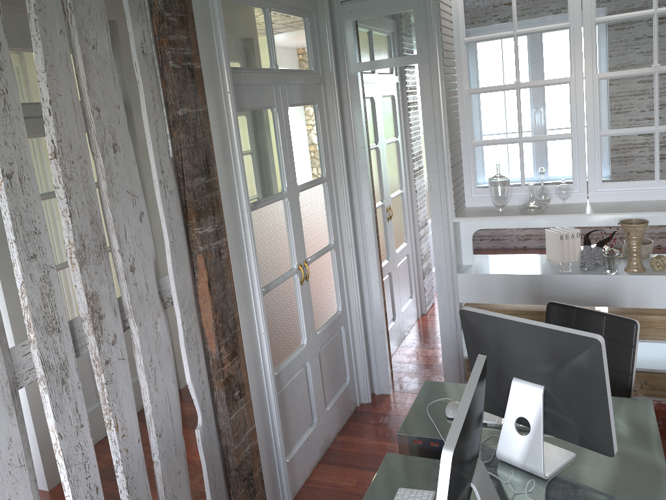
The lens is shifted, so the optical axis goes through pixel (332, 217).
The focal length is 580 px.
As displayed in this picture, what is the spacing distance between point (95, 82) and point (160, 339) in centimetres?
91

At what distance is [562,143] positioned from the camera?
3477mm

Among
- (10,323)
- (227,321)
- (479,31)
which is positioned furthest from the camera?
(479,31)

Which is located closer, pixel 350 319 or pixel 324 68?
pixel 324 68

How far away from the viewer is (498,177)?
3454 millimetres

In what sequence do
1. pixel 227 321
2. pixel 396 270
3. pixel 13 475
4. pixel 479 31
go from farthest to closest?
pixel 396 270 > pixel 479 31 > pixel 227 321 > pixel 13 475

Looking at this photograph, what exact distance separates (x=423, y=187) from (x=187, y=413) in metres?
2.79

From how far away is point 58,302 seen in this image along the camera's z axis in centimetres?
168

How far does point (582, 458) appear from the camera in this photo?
73.6 inches

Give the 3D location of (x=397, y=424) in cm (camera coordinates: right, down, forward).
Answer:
(39, 126, 353)

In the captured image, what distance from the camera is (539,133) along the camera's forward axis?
3517mm

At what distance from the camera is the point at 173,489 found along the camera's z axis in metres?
2.11

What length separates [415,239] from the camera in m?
5.13

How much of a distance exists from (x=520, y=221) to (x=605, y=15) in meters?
1.26

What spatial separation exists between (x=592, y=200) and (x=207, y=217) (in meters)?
2.37

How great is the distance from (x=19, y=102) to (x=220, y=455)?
62.8 inches

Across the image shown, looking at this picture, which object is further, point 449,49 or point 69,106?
point 449,49

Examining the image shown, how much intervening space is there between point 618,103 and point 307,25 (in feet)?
6.06

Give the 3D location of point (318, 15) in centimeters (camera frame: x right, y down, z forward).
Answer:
(-9, -119, 337)

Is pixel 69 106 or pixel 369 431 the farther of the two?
pixel 369 431

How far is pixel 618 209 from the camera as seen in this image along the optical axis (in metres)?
3.18

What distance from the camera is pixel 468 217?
11.3 feet

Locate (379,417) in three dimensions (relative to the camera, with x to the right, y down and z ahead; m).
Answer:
(0.29, 1.26, 3.63)
